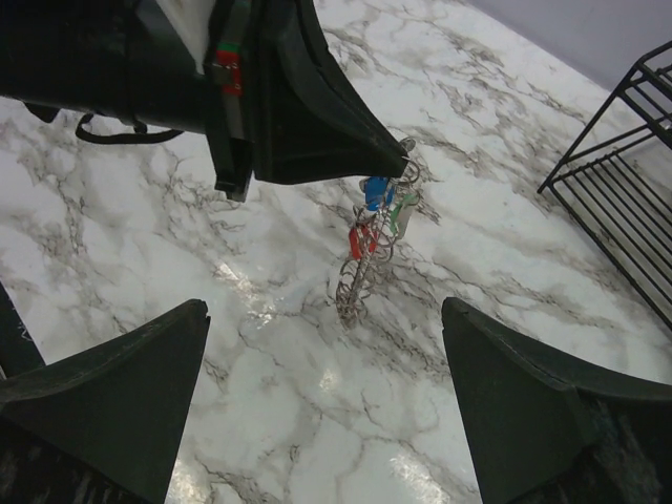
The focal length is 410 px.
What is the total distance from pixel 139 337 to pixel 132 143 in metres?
0.44

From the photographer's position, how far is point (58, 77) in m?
0.17

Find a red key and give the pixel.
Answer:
(360, 240)

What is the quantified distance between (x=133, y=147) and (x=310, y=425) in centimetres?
36.8

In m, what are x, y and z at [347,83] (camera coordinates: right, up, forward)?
(0.004, 0.086, 0.207)

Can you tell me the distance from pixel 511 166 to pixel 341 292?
0.838ft

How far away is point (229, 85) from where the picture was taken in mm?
157

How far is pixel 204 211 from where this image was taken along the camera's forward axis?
0.44 meters

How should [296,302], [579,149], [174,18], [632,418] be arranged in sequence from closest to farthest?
[632,418]
[174,18]
[296,302]
[579,149]

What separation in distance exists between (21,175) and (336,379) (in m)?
0.41

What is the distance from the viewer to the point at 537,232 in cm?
43.7

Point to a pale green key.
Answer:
[402, 215]

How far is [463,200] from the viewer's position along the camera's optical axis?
0.45m

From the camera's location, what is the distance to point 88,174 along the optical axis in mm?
457

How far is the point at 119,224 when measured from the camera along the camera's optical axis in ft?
1.41

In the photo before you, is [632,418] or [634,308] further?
[634,308]

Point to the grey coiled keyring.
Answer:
(357, 280)

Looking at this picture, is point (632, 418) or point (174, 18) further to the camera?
point (174, 18)

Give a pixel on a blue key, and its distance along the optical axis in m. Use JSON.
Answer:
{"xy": [374, 193], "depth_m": 0.260}

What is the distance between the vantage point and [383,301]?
397mm

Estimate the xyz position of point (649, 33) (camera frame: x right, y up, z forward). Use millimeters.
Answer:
(365, 260, 480)
